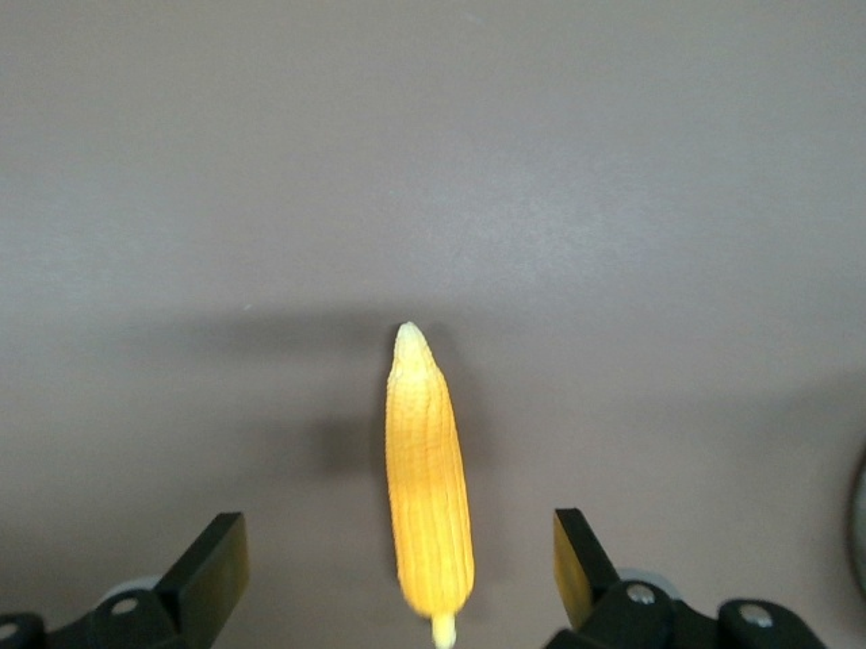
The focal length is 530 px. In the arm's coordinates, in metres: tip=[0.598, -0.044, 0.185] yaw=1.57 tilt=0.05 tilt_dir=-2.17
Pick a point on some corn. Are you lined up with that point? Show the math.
Corn: at (422, 446)
Going straight down, the gripper lands at: (424, 412)
Offset right in the image ≈ -0.001 m
Offset up in the image ≈ -0.019 m
Image right, in the arm's axes = (cos(yaw), sin(yaw)) = (cos(1.57), sin(1.57)) = (0.001, 1.000)
Image up, in the arm's axes = (-sin(yaw), cos(yaw)) = (-1.000, 0.001)
Move = offset right × image right + offset up × image up = -0.001 × (0.001, 1.000) + (-0.019) × (-1.000, 0.001) = (0.019, -0.001) m
Target = tip + move = (0.598, -0.044) + (0.019, -0.001) = (0.617, -0.045) m
Length of the move = √(0.019² + (-0.001)²) = 0.019 m
Lined up (within 0.02 m)? 0.019 < 0.02, so yes
